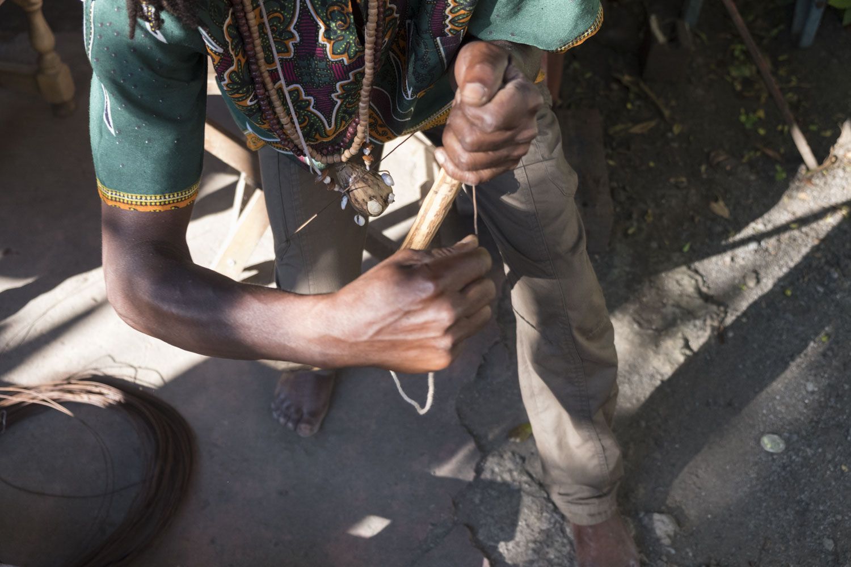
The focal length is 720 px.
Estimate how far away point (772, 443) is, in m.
2.180
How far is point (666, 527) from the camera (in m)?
2.041
